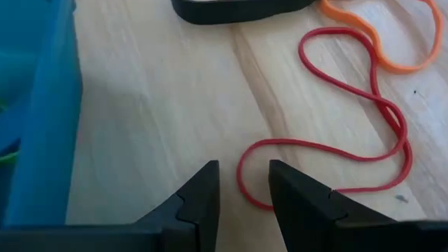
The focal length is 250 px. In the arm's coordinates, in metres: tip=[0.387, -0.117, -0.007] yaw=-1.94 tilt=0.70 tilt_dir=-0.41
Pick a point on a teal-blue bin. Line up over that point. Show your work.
Teal-blue bin: at (23, 33)
Spot straight below the gripper: (243, 167)
Offset right in the picture ~ -0.091 m
Offset up in the picture ~ 0.049 m
Picture right, in the arm's axes = (cos(yaw), sin(yaw)) = (cos(-1.94), sin(-1.94)) = (-0.361, -0.933)
Picture up, in the arm's axes = (-sin(yaw), cos(yaw)) = (0.933, -0.361)
Move = offset right * picture right + offset up * picture up = -0.091 * (-0.361, -0.933) + 0.049 * (0.933, -0.361) = (0.079, 0.067) m
Goal = tip + move = (0.387, -0.117) + (0.079, 0.067) = (0.466, -0.050) m
Distance to move = sqrt(0.079**2 + 0.067**2) = 0.104 m
Lined up before moving (within 0.02 m)? 0.104 >= 0.02, so no
